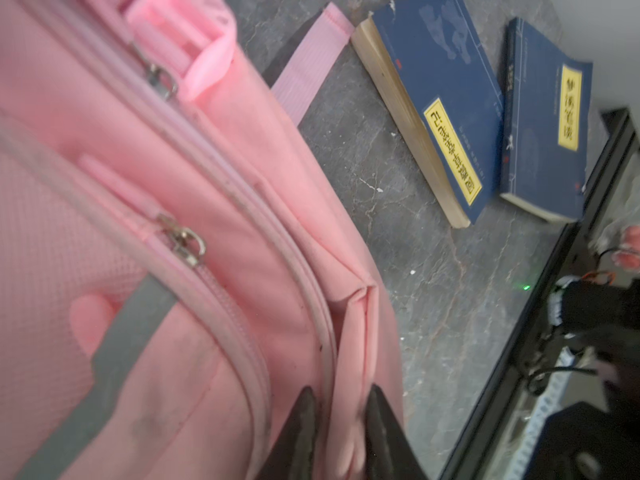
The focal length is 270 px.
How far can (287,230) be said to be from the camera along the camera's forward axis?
0.097 m

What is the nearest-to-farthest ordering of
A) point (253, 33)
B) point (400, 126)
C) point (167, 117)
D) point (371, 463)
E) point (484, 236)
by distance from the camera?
1. point (371, 463)
2. point (167, 117)
3. point (253, 33)
4. point (400, 126)
5. point (484, 236)

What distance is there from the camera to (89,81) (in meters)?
0.077

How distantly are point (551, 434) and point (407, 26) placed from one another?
264 mm

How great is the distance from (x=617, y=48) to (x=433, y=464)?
0.548 meters

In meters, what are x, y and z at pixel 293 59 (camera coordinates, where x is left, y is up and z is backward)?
(0.019, 0.125, -0.203)

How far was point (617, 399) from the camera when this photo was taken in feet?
0.293

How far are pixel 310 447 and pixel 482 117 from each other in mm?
299

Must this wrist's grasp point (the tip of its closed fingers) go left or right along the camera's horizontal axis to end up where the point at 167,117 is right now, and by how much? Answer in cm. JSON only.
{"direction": "left", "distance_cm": 5.1}

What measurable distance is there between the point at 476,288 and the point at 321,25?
0.268 metres

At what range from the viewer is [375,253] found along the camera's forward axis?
0.750 ft

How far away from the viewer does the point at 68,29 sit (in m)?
0.076

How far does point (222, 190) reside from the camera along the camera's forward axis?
8.6 centimetres

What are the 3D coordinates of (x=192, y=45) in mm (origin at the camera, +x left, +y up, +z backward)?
(41, 59, -92)

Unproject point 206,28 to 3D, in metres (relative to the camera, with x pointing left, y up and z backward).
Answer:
(0.037, 0.065, -0.093)

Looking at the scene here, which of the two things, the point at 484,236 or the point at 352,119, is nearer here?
the point at 352,119

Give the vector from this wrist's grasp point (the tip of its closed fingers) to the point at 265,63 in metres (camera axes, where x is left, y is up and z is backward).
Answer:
(0.045, 0.170, -0.103)

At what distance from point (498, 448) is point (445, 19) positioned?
0.422 metres

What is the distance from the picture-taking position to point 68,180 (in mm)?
79

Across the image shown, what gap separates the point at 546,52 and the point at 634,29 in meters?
0.160

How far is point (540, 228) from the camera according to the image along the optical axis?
308 mm

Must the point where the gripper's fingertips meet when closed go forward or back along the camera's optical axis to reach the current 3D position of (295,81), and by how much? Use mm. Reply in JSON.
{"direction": "forward", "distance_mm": 110}

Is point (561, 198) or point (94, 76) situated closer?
point (94, 76)

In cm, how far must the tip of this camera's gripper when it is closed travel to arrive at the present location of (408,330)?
16.9

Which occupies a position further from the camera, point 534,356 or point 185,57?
point 534,356

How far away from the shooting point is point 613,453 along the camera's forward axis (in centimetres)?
8.0

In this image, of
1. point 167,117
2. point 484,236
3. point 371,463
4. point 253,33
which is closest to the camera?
point 371,463
